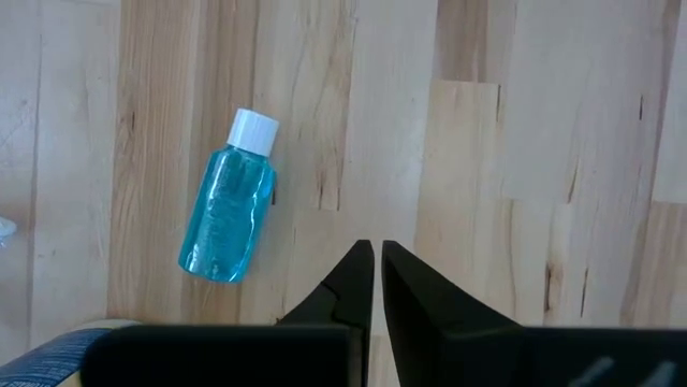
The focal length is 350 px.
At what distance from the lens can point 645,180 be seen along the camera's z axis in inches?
7.69

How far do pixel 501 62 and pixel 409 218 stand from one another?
0.10 m

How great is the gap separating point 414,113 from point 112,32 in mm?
176

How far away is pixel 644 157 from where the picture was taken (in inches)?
7.66

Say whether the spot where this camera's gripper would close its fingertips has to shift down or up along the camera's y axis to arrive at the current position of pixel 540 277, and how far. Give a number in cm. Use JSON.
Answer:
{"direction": "down", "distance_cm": 2.9}

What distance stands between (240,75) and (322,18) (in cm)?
5.5

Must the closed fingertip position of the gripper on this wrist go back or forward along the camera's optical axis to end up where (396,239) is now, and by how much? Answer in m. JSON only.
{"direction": "forward", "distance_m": 0.090}

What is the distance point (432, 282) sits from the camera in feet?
0.25

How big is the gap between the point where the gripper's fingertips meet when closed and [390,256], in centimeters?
1.8

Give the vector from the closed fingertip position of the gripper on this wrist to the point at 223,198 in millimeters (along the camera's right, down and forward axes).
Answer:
(-72, -17, 70)

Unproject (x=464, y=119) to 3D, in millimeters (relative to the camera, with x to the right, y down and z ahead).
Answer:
(68, -42, 195)

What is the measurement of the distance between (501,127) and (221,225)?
0.16 m

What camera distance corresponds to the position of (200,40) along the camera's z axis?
19.3 cm

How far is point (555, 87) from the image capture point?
7.59 inches

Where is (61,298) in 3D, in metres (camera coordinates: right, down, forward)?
(-0.165, 0.060, 0.202)

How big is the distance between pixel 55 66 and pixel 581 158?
30.1 cm

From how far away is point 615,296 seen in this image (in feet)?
0.65

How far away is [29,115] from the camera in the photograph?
0.645ft

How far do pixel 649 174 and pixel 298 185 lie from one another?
0.652ft

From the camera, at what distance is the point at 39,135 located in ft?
0.65

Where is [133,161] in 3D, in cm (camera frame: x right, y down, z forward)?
(-12.0, -1.9, 19.8)

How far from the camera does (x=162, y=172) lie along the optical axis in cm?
19.8
